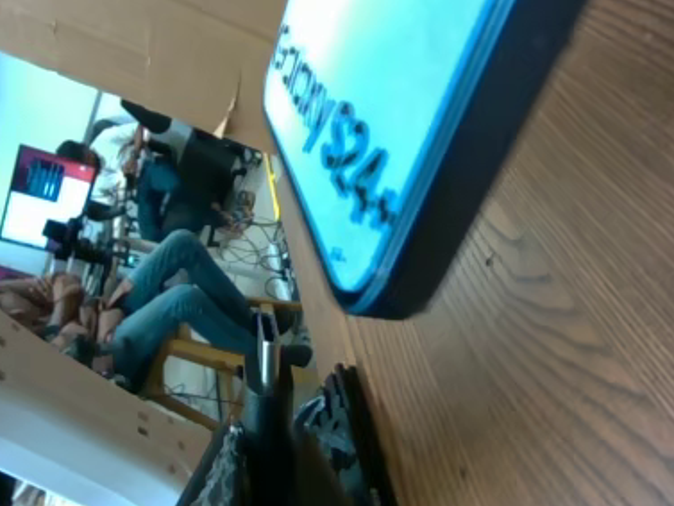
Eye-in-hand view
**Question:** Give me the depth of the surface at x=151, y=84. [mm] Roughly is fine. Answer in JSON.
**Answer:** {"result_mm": 808}

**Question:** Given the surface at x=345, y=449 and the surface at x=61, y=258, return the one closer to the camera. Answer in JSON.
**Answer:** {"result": "surface at x=345, y=449"}

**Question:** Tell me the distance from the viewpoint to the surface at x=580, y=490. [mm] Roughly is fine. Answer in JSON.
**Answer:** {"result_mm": 320}

